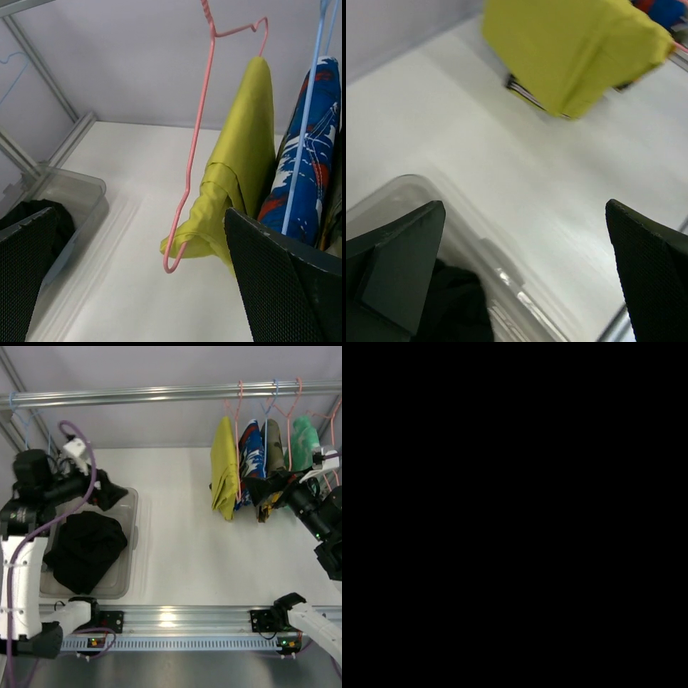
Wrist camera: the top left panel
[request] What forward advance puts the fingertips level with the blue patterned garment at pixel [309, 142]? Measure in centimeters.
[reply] 12.3
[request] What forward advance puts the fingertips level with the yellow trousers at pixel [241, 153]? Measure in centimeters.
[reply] 14.6
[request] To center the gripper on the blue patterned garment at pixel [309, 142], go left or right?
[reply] right
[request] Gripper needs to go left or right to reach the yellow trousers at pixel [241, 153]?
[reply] right
